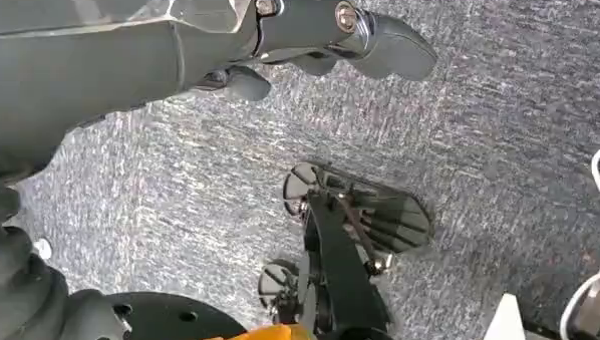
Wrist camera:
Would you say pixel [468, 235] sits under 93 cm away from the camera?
yes
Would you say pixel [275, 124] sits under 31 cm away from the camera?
no
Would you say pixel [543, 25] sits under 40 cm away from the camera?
no
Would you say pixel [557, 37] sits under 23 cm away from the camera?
no
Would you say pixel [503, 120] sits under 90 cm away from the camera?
yes
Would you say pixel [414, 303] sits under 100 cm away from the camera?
yes
